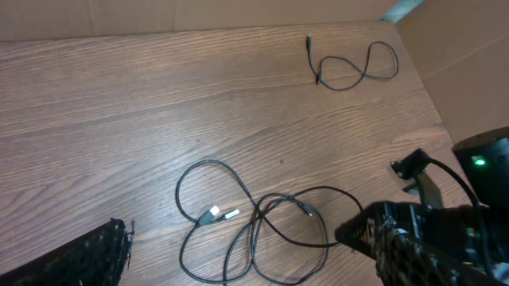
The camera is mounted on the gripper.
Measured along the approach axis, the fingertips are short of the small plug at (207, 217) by 28.5cm.
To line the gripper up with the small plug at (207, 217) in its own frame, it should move 8.5cm to the left and 24.9cm down.
